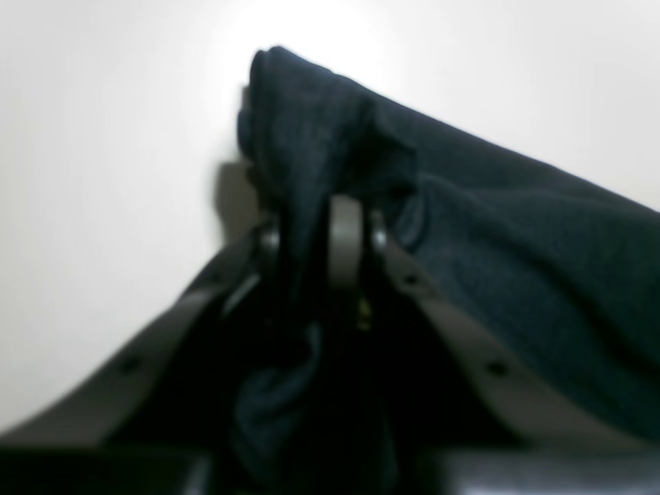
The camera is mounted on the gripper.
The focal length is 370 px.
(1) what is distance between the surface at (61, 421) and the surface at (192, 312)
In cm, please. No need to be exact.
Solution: 3 centimetres.
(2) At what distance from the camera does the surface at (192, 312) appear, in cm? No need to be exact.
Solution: 8 centimetres.
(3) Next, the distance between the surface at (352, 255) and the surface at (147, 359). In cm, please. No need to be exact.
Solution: 5 centimetres.
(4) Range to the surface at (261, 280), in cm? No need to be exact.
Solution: 9 centimetres.
